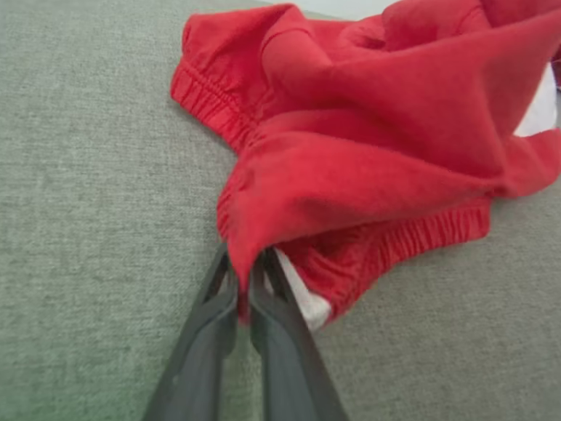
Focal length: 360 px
Depth estimate for point (x=49, y=183), please. In mm, please. Number only.
=> 113
Point (x=49, y=183) is how far from point (x=25, y=347)? In mm, please. Number only.
=> 57
What's the distance from my viewpoint to point (x=142, y=364)? In mm, please. Number only.
=> 89
Which of these two is further from the camera: point (x=402, y=362), point (x=25, y=347)?
=> point (x=402, y=362)
Depth ordering question: point (x=102, y=43) in front of point (x=47, y=94) relative to the camera?
=> No.
Give me the depth of point (x=139, y=335). In mm, please. Number only.
=> 94
Say how far point (x=402, y=362) is from point (x=102, y=43). In mm, please. Number only.
=> 204
